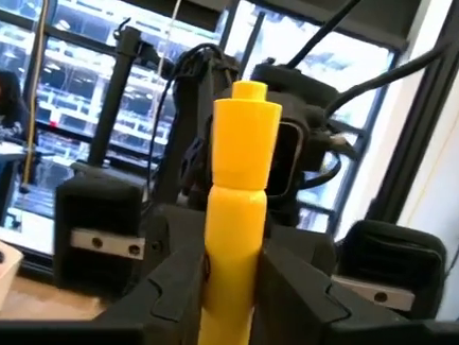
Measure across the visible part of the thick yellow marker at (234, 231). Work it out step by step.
True span ≈ 1.6 cm
Opposite edges: (206, 229), (262, 234)
Span in pixels = sqrt((262 - 206)^2 + (234 - 229)^2) = 56 px
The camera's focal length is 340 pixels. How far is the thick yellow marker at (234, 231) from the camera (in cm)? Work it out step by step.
Distance from the camera = focal length * true span / span in pixels = 340 * 1.6 / 56 = 9.7 cm
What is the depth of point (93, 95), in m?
3.07
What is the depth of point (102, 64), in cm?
303.6
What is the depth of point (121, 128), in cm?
309.4
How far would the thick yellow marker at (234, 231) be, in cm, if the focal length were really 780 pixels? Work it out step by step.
Distance from the camera = focal length * true span / span in pixels = 780 * 1.6 / 56 = 22.3 cm
